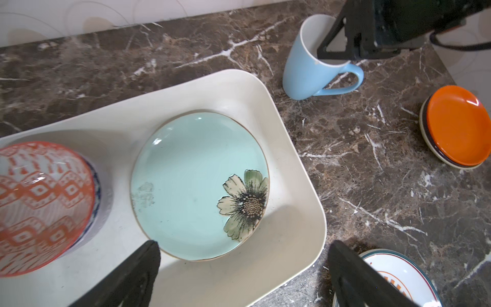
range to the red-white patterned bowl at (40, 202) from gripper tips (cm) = 23
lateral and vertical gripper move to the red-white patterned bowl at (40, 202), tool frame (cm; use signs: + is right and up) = -21, -4
